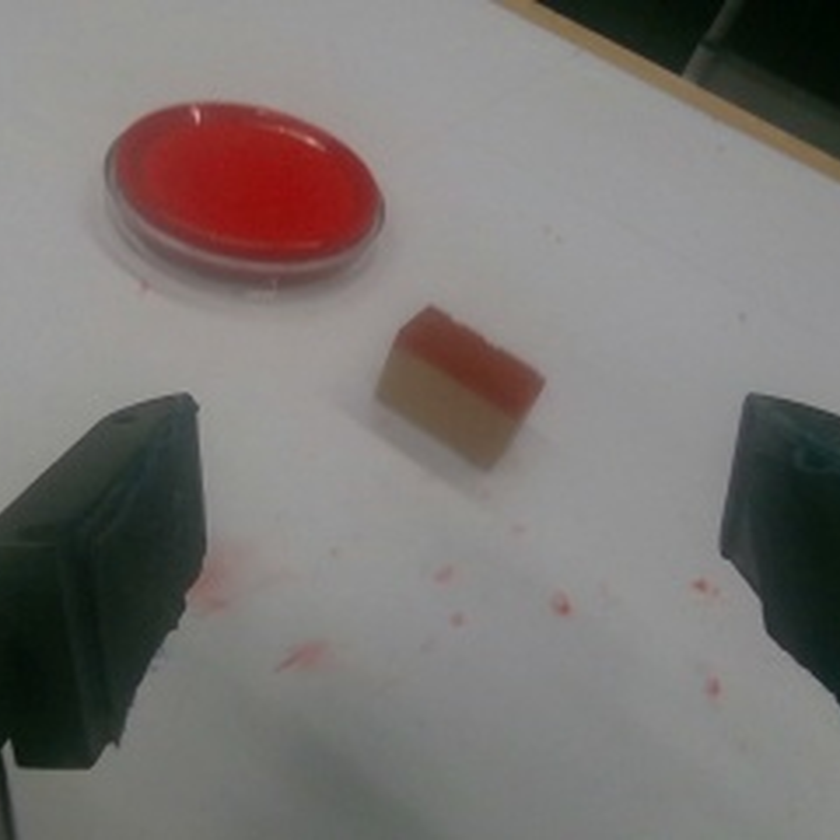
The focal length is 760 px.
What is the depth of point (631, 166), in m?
0.328
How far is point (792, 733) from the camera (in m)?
0.165
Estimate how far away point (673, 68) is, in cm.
156.5
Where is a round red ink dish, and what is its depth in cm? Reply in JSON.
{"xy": [243, 194], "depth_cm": 21.5}
